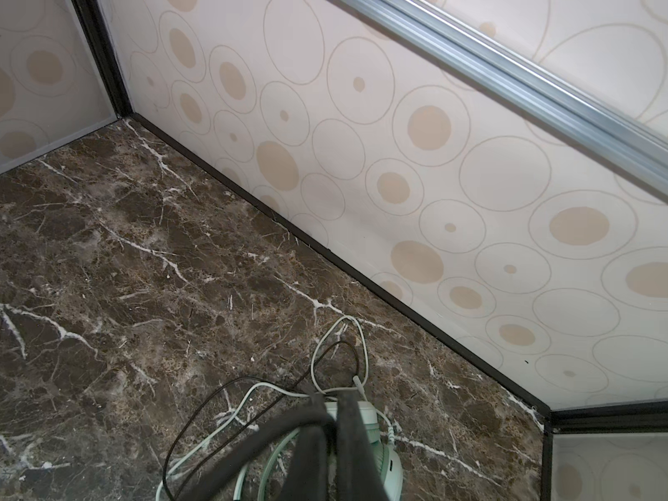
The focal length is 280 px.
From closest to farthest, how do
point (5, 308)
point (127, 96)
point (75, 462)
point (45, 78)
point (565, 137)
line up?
point (565, 137), point (75, 462), point (5, 308), point (45, 78), point (127, 96)

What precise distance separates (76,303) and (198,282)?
177mm

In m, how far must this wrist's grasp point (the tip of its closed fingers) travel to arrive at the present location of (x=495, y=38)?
0.356

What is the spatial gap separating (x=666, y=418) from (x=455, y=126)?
53.7 cm

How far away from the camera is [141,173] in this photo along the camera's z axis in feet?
1.939

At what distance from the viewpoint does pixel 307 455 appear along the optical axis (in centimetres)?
6.7

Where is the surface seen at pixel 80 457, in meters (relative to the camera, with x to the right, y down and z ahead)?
(-0.326, 0.250, 0.362)

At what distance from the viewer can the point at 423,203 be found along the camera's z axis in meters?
0.459

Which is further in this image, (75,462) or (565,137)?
(75,462)

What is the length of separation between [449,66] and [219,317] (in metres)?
0.484

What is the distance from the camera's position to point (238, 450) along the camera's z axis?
0.069 metres

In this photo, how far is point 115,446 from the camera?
37.6 centimetres

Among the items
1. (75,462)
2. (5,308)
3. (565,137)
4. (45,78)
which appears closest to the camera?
(565,137)

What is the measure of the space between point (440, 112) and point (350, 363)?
40.5 cm

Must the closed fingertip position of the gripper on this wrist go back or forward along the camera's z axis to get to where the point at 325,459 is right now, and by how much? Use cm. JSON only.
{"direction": "back", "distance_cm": 2.8}

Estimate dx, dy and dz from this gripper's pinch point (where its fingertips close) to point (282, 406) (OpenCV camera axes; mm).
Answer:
(-81, 184, 357)

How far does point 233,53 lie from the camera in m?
0.456

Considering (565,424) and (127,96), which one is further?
(127,96)

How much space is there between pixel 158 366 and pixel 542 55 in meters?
0.609

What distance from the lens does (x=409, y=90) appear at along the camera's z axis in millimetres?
359

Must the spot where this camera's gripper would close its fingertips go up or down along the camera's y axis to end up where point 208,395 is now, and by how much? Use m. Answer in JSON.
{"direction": "down", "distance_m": 0.158}

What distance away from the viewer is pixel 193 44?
0.485 m

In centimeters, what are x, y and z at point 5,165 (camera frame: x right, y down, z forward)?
(-66.5, -16.2, 56.2)

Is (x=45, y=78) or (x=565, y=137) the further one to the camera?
(x=45, y=78)

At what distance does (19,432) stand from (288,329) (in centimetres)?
36.5

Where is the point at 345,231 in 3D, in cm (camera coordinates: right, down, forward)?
(2.5, -3.8, 59.3)

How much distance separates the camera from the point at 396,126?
39.8cm
